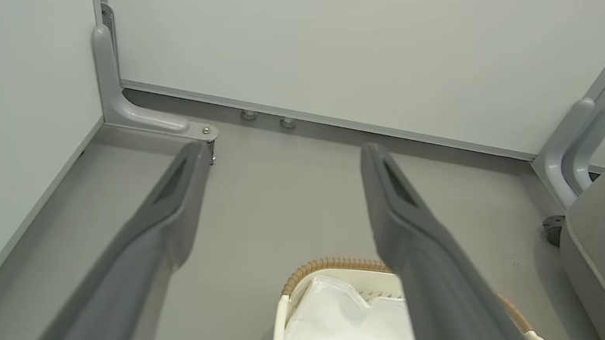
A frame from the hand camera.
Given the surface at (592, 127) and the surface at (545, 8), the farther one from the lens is the surface at (592, 127).
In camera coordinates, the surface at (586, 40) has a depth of 74.6 cm.
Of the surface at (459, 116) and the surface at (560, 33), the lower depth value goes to the surface at (560, 33).
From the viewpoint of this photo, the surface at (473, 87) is 81.8 cm away.
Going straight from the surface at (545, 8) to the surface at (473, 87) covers 18.7 cm.
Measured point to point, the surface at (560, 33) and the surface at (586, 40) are 5.8 cm apart.
